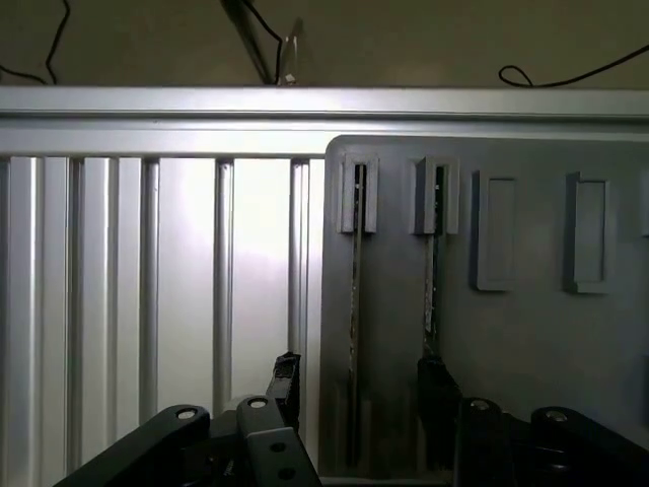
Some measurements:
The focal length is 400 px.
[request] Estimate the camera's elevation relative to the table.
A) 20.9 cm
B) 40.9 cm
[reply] A)
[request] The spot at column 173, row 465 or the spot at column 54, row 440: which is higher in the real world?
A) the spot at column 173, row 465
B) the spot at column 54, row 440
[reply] A)
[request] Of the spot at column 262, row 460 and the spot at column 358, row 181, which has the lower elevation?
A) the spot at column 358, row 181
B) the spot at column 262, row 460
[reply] A)
